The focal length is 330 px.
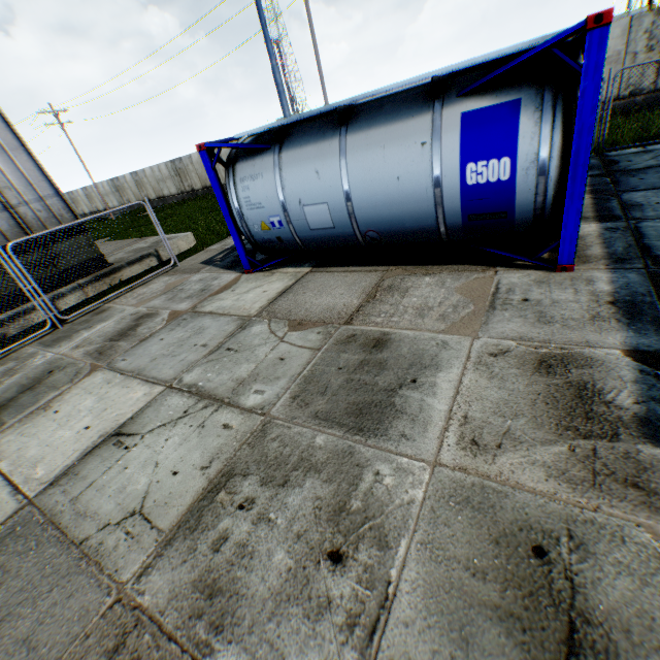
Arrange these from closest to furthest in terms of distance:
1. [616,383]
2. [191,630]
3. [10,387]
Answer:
[191,630] < [616,383] < [10,387]

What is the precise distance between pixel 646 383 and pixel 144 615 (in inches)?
183

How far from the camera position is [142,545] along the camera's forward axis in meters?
2.89

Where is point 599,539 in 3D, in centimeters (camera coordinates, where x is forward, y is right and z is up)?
(217, 177, -138)

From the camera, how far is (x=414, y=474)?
2.85m

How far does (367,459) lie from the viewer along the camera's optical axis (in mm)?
3090

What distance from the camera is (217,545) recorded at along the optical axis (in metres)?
2.74

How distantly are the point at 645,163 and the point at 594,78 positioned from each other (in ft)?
23.6

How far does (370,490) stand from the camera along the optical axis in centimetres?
283

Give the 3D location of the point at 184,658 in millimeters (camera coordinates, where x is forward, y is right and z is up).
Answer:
(2154, -953, -2144)

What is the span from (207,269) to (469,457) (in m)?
8.96

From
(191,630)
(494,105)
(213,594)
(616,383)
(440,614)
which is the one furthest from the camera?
(494,105)

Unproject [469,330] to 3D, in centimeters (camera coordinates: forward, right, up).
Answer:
(438, 185, -1)

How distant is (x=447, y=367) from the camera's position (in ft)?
12.7

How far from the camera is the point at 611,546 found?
2129mm

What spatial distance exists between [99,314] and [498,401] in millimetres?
9484

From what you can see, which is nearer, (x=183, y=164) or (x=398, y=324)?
(x=398, y=324)

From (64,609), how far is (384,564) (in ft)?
8.31

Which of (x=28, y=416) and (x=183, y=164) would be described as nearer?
(x=28, y=416)

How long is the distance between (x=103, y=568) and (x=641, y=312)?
6.12 metres

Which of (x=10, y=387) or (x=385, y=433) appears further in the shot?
(x=10, y=387)

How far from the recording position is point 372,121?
18.0 feet

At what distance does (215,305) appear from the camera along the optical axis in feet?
23.8
